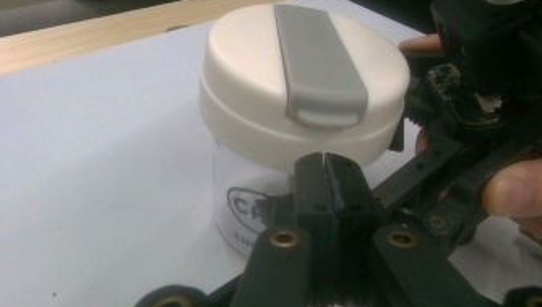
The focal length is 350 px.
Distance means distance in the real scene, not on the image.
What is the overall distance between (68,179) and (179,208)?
2.84 inches

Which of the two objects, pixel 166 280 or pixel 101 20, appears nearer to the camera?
pixel 166 280

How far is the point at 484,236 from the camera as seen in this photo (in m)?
0.234

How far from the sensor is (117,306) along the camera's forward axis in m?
0.172

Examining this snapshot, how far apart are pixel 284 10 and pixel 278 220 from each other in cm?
11.7

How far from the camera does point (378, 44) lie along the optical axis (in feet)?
0.503

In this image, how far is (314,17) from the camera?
0.544 feet

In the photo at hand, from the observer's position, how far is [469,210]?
116 mm

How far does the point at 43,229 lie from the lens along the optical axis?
19.7 cm

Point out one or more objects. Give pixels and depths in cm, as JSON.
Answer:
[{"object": "white lid", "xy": [307, 80], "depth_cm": 12.0}]

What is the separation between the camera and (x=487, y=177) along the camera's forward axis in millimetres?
115

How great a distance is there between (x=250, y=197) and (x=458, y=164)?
0.084 meters

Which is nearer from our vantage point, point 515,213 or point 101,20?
point 515,213

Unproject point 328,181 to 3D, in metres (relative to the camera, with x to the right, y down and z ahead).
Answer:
(0.015, 0.007, 0.091)

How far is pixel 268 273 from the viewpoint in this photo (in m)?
0.062

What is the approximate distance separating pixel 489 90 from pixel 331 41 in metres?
0.064

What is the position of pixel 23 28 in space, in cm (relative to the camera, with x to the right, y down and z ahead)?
(-113.3, -57.3, 167.9)
